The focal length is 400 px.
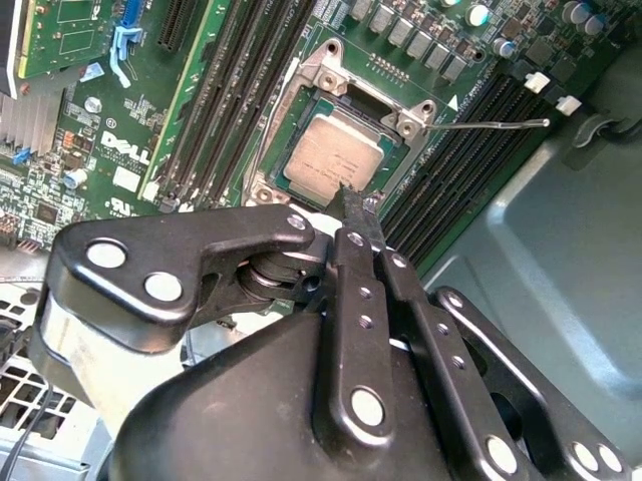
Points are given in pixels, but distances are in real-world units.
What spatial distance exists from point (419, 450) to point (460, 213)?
0.18 m

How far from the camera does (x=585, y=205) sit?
17.6 cm

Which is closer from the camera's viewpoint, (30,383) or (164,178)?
(164,178)

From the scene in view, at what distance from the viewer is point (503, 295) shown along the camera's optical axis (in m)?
0.19

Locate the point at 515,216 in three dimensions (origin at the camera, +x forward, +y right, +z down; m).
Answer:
(0.213, 0.105, -0.011)

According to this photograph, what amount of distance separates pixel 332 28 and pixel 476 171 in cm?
10.6

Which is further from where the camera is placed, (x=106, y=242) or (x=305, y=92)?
(x=305, y=92)

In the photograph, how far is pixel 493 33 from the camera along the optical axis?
7.14 inches

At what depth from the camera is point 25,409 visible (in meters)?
0.23

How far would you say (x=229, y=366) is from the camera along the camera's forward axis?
0.07 meters

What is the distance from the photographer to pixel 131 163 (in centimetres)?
21.7

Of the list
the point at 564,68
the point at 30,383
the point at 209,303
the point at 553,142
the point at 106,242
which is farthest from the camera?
the point at 30,383

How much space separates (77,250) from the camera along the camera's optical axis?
0.217 feet

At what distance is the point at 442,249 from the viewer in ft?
0.80

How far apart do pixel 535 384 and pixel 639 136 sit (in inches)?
5.17

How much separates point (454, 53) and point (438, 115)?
30 mm

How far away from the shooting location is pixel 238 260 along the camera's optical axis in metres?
0.10

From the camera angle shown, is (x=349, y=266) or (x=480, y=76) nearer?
(x=349, y=266)

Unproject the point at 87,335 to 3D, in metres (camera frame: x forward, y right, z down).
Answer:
(0.068, -0.040, 0.017)

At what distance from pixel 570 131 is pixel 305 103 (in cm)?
13.5

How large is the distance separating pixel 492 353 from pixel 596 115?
0.483 feet

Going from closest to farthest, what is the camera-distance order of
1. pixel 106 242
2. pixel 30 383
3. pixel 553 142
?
1. pixel 106 242
2. pixel 553 142
3. pixel 30 383

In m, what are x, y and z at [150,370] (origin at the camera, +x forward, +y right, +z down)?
(0.066, -0.028, 0.022)
